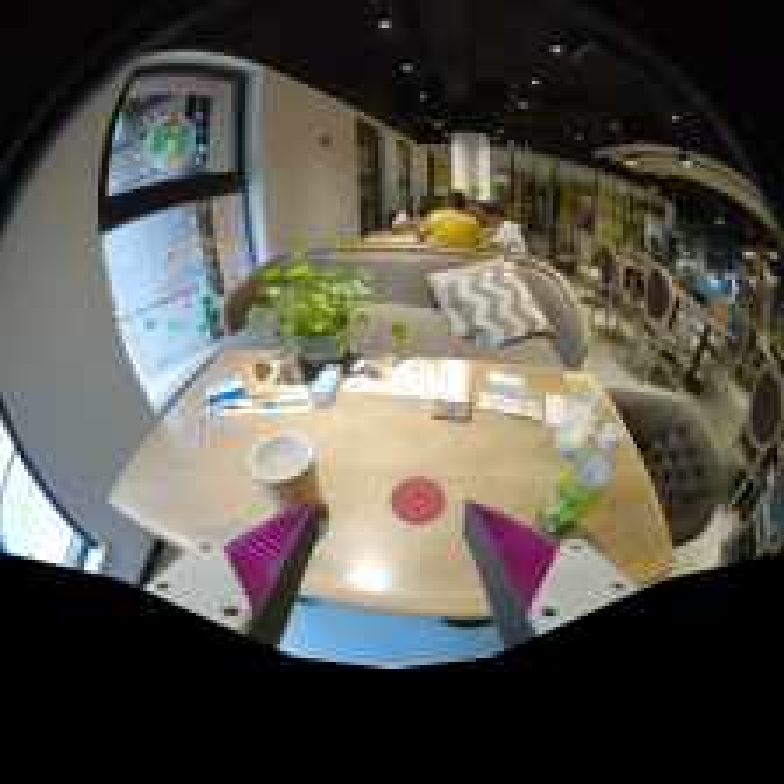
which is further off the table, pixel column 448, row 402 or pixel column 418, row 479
Of pixel column 448, row 402 and pixel column 418, row 479, pixel column 448, row 402 is higher.
